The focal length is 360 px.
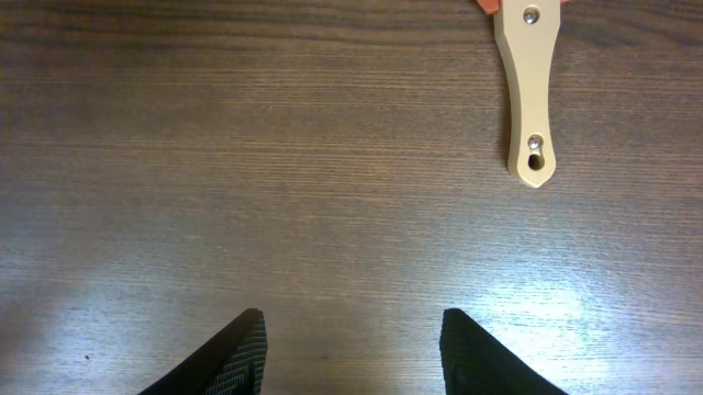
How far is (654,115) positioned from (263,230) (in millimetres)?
276

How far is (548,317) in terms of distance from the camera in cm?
25.7

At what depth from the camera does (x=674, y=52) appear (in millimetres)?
227

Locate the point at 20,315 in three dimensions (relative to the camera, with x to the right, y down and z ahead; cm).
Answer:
(-25.6, 9.3, 27.6)

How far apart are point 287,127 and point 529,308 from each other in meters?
0.217

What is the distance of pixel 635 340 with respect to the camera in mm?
257

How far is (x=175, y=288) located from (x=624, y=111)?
0.339 meters

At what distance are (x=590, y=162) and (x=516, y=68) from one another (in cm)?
8.5

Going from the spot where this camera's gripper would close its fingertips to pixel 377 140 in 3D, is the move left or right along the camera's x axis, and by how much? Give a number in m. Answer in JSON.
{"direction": "right", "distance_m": 0.020}

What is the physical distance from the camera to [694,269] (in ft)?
0.811

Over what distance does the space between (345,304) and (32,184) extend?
247 millimetres

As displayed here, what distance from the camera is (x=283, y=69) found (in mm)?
240

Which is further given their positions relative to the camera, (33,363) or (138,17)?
(33,363)

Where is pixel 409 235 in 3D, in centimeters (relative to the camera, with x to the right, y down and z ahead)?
(4.3, 2.7, 25.2)

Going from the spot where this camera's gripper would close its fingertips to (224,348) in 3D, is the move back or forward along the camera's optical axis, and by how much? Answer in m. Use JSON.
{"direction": "back", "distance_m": 0.025}

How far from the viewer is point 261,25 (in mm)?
236

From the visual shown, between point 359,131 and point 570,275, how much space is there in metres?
0.182

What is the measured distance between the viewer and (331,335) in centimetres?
26.7

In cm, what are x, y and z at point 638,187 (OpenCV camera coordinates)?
(19.8, -0.6, 24.1)

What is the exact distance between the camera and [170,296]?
268 mm

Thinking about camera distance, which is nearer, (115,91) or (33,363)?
(115,91)

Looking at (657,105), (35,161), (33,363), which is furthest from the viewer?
(33,363)

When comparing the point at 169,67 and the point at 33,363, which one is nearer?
the point at 169,67

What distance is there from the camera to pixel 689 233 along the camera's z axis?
24.4cm

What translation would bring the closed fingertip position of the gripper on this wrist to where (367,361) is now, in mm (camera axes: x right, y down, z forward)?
(15, 90, 174)

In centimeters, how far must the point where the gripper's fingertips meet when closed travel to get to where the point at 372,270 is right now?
16.5

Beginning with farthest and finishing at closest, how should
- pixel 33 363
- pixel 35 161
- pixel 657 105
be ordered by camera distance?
1. pixel 33 363
2. pixel 35 161
3. pixel 657 105
